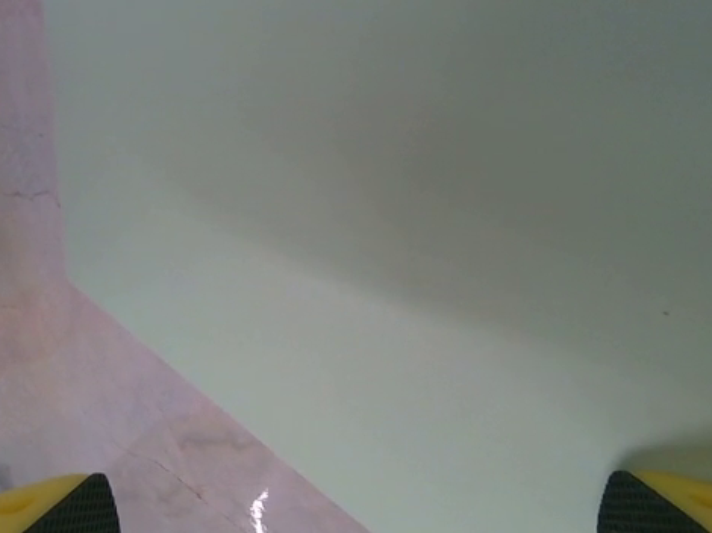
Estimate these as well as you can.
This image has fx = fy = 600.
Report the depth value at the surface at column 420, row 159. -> 9.4 centimetres
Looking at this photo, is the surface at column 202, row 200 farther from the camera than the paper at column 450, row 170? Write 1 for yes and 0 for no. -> 1
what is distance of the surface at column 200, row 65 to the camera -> 11.8 centimetres
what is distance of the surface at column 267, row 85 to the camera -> 10.9 centimetres
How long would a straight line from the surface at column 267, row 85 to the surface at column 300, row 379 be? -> 6.2 centimetres
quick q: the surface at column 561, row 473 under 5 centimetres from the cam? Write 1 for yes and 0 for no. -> 0
